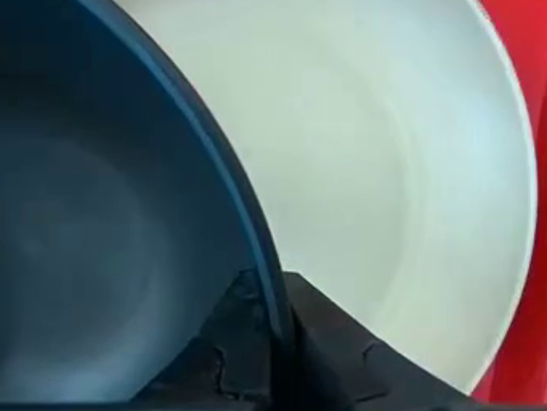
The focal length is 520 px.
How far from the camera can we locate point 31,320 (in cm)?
13.9

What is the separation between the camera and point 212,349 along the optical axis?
2.76 inches

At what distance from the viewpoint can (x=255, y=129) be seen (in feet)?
0.708

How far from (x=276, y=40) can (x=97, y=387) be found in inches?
5.74

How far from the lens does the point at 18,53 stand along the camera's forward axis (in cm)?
11.2

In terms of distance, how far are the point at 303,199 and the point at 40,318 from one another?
0.122 meters

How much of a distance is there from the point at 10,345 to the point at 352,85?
0.523ft

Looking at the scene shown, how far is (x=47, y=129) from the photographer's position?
4.93 inches

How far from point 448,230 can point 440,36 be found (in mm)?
77

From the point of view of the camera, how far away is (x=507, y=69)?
7.72 inches

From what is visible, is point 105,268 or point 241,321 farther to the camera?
point 105,268

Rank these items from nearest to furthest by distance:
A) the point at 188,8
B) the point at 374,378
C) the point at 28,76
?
the point at 374,378
the point at 28,76
the point at 188,8

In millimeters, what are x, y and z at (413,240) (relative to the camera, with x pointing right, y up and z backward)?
(59, -15, -228)

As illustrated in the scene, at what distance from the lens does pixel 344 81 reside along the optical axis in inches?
8.58

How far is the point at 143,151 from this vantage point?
0.392 feet

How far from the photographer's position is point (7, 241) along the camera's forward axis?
0.441 feet

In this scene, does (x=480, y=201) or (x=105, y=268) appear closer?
(x=105, y=268)

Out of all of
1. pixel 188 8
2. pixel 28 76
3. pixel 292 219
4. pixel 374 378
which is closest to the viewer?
pixel 374 378

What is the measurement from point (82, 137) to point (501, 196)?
6.30 inches

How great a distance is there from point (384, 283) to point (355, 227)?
1.12 inches

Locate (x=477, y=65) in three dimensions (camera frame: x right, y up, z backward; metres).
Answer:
(0.075, 0.052, -0.200)

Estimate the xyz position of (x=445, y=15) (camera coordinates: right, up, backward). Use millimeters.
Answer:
(62, 69, -195)
